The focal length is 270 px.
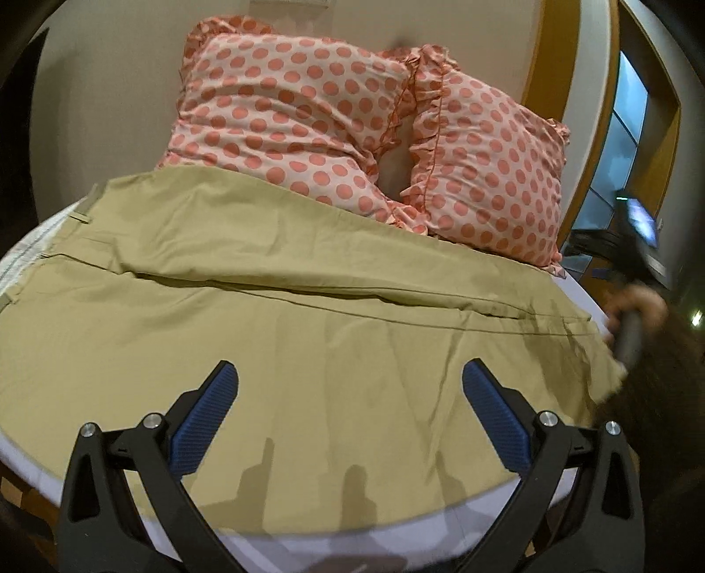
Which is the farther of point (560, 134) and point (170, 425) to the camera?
point (560, 134)

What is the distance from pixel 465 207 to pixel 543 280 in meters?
0.238

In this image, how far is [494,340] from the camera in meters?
0.281

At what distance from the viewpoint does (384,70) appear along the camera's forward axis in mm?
387

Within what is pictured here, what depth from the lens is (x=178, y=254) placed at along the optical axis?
243mm

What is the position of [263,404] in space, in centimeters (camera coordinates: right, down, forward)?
(-6.0, 7.9, 16.6)

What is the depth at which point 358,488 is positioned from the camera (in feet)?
0.436

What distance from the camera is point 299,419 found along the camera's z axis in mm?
164

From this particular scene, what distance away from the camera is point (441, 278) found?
13.65 inches

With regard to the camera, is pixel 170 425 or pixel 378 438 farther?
pixel 378 438

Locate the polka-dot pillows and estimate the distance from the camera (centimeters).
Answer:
(287, 114), 38.9 centimeters

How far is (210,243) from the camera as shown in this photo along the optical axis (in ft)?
0.885

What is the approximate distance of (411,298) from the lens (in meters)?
0.293

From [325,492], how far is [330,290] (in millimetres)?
189

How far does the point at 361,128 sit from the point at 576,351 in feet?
1.752

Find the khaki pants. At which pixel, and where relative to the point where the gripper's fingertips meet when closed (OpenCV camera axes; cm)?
(309, 353), offset (-3.4, 1.7, 8.1)

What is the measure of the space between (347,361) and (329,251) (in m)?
0.172

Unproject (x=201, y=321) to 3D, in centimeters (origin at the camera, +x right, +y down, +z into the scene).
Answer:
(-13.0, 2.8, 20.8)

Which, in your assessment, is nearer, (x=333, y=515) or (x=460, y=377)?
(x=333, y=515)
